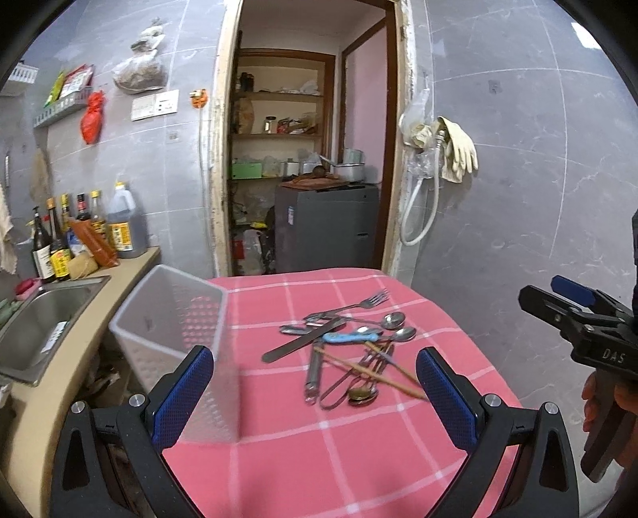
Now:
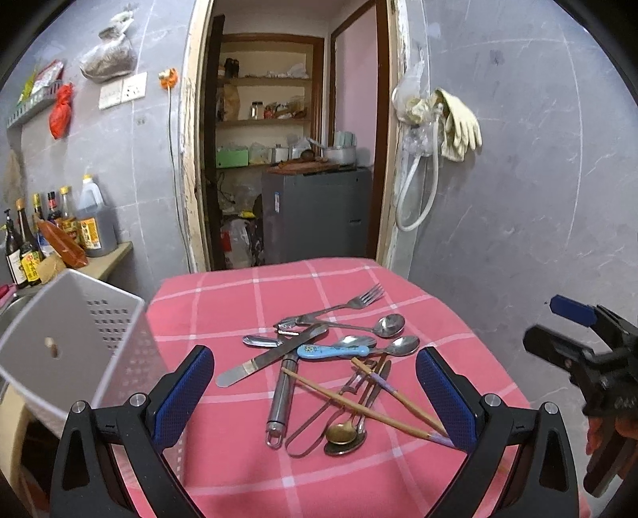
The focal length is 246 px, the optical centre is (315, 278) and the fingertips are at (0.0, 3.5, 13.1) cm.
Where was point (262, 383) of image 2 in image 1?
[297, 360]
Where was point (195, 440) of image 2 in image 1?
[247, 402]
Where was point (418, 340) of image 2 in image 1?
[414, 330]
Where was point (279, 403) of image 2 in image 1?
[314, 371]
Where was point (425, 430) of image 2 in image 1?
[421, 392]
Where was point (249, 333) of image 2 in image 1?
[284, 324]
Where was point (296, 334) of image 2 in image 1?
[321, 325]
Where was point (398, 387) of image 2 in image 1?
[400, 363]
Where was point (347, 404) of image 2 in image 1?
[363, 372]
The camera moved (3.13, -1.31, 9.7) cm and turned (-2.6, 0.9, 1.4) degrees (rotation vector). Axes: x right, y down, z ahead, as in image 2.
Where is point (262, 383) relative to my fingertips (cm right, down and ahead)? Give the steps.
Same point in image 1: (297, 360)
Lens distortion: too large to triangulate
Depth ≈ 25.2 cm
Right of the camera ≈ -5.9 cm
Down from the camera ≈ 11.8 cm
From the fingertips = (right, down, depth) - fingertips = (-5.9, 11.8, 25.2) - (0.0, 3.5, 13.1) = (-5.9, 8.3, 12.1) cm
If I closed now, would that point be between the fingertips? no
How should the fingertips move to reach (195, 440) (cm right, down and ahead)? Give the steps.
Same point in image 1: (247, 402)
Lens distortion: too large to triangulate
Depth ≈ 17.7 cm
Right of the camera ≈ -11.5 cm
Down from the camera ≈ 15.6 cm
From the fingertips = (right, down, depth) - fingertips = (-11.5, 15.6, 17.7) - (0.0, 3.5, 13.1) = (-11.5, 12.1, 4.6) cm
If I closed now, would that point be between the fingertips? no
